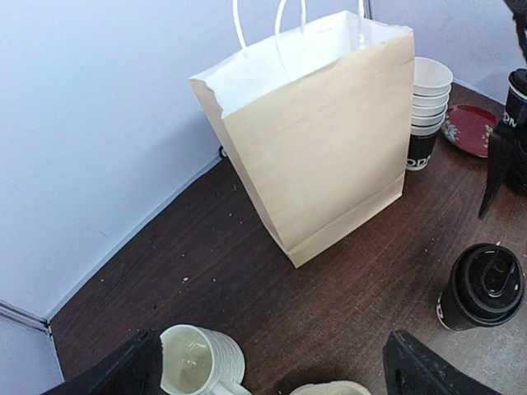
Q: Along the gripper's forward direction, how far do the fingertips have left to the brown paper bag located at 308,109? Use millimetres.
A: 168 mm
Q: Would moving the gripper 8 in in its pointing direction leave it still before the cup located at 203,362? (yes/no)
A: no
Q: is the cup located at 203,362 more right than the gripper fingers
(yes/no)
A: no
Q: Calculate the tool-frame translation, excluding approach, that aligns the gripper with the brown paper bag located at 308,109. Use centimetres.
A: right by 2.8 cm / up by 7.0 cm
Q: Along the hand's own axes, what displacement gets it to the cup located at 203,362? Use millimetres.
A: left by 97 mm / down by 253 mm / forward by 154 mm
